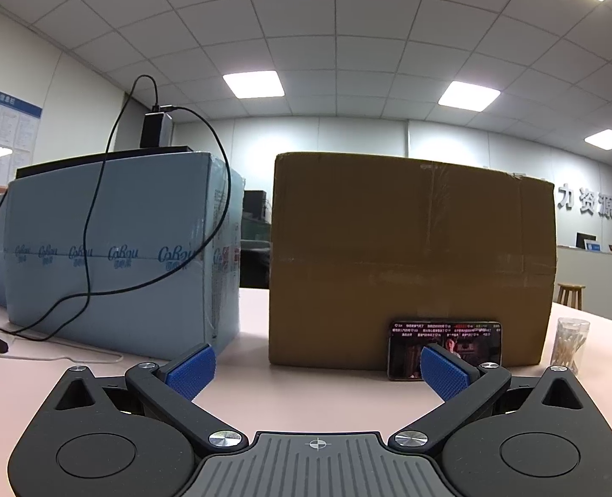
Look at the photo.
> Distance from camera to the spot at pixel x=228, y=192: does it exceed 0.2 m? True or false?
True
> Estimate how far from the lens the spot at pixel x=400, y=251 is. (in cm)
Roughly 39.2 cm.
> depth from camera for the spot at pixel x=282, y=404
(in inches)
Close to 11.8 in.
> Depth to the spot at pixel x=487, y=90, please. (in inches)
Maybe 103.4 in.
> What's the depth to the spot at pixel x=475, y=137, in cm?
Looks like 370.2 cm.
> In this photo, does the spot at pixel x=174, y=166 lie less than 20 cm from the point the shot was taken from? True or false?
False
